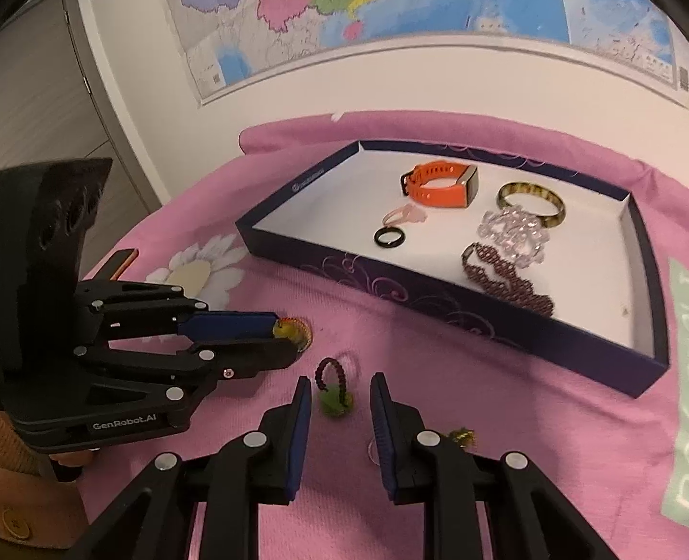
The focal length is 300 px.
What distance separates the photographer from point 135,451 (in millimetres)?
125

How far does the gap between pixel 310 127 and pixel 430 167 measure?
27.8 cm

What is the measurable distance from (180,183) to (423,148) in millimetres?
1119

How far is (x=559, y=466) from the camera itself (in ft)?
0.265

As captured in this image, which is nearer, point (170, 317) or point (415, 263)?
point (170, 317)

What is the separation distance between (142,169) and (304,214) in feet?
4.348

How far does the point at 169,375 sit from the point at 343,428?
0.263ft

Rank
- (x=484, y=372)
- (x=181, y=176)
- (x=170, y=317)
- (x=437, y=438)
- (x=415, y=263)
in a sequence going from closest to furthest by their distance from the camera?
(x=437, y=438) → (x=484, y=372) → (x=170, y=317) → (x=415, y=263) → (x=181, y=176)

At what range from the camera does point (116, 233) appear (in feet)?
3.459

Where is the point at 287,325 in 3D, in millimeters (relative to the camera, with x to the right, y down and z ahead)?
(-32, 26, 163)

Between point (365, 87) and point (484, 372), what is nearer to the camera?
point (484, 372)

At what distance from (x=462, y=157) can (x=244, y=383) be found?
0.890 feet

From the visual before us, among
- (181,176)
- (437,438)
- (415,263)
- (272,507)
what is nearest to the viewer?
(437,438)

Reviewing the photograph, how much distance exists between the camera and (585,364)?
10.0cm

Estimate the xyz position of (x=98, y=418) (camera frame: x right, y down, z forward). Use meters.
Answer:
(-0.086, 0.045, 0.066)

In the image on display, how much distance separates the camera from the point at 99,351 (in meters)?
0.091

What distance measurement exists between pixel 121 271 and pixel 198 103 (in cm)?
56.9

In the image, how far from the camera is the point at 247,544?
0.037 metres

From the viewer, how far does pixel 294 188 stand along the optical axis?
266 mm

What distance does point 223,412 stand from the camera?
0.139 metres

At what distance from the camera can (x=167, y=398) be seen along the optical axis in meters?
0.087

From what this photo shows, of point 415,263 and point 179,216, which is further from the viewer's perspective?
point 179,216

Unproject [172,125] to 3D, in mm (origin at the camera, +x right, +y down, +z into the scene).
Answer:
(-570, -543, 773)
